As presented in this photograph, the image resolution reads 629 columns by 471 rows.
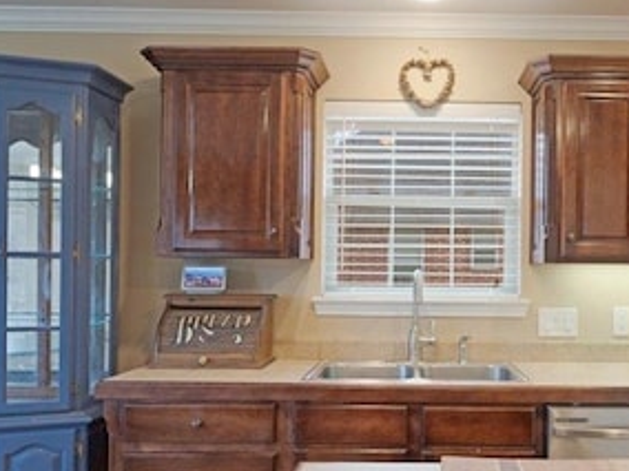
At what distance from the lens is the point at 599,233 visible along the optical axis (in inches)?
116

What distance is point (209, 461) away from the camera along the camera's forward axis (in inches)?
108

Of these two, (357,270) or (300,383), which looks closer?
(300,383)

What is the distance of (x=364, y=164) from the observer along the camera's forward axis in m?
3.45

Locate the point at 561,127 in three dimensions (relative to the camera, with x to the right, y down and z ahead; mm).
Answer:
(1019, -447, 2969)

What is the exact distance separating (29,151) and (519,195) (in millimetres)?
2065

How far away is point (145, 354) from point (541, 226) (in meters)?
1.89

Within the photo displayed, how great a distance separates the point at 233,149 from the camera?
3114 millimetres

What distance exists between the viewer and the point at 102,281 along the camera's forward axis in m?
3.32

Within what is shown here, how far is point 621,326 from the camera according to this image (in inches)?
126

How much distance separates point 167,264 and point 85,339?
55 centimetres

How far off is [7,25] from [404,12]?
1788mm

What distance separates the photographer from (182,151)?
3140 millimetres

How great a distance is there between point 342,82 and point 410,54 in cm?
34

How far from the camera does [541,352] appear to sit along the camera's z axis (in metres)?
3.25

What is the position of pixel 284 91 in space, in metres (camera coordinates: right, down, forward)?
(-0.11, -0.58, 3.09)

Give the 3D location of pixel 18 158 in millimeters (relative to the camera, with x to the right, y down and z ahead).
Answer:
(-1128, -294, 3081)

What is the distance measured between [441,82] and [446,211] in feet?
1.92

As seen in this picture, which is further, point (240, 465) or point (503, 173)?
point (503, 173)

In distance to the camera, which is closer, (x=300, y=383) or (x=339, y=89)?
(x=300, y=383)

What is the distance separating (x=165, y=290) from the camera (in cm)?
350
